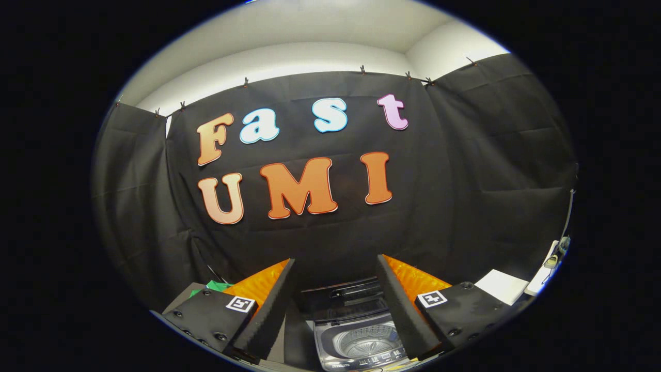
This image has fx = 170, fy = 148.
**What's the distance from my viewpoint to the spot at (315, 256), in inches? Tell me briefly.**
Close to 35.9 inches.

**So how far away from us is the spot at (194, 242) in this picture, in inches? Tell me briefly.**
That's 32.8 inches.

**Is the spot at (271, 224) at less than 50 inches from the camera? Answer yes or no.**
yes

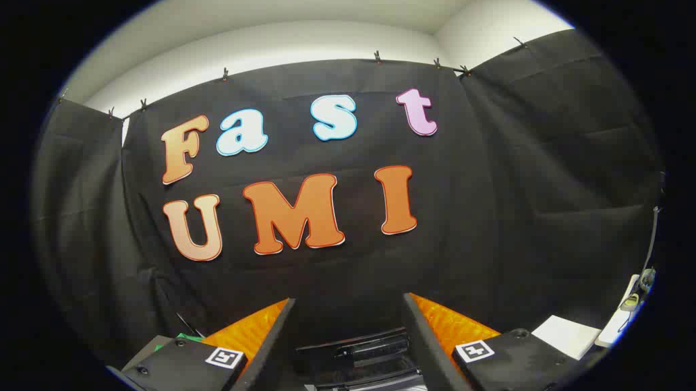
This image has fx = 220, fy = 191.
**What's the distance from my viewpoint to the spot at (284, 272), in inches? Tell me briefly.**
Close to 33.2 inches.

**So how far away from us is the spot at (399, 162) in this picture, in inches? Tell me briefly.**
That's 36.8 inches.

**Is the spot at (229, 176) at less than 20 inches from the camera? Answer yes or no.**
no

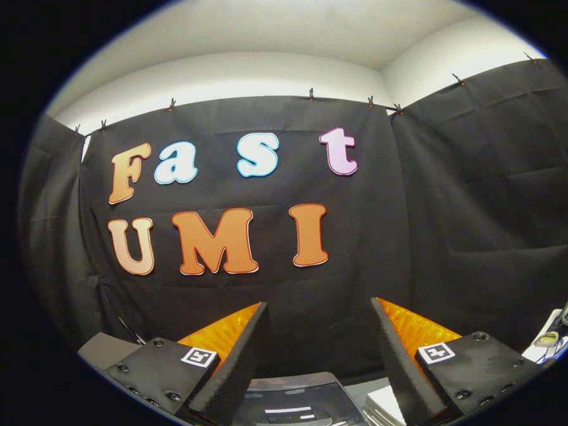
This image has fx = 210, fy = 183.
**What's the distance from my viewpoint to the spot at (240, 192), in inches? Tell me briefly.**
Close to 36.7 inches.

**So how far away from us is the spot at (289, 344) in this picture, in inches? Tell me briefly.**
That's 33.9 inches.

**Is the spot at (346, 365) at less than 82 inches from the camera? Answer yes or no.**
yes

